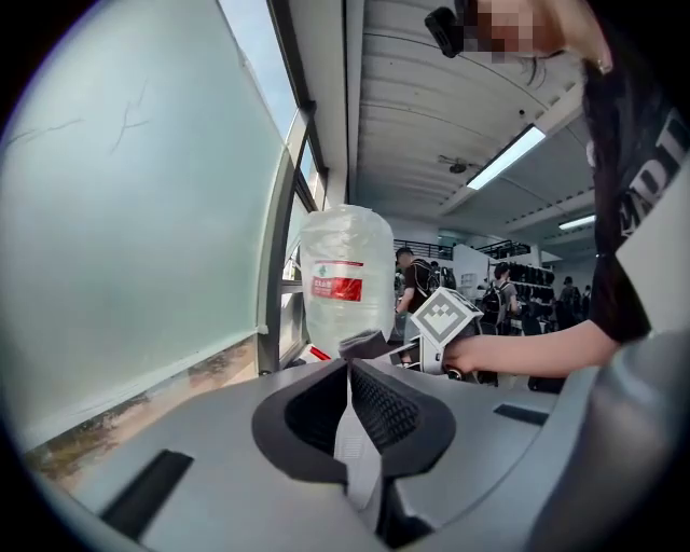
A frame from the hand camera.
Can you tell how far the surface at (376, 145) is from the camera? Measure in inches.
The depth is 68.1in.
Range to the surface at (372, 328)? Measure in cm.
The depth is 42.7cm.
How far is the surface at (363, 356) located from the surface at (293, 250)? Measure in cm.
My estimate is 152.7cm.
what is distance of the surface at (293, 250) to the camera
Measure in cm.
Estimated at 163.0cm.
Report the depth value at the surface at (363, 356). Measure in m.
Roughly 0.289m from the viewpoint.
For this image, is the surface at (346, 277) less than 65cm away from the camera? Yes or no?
yes
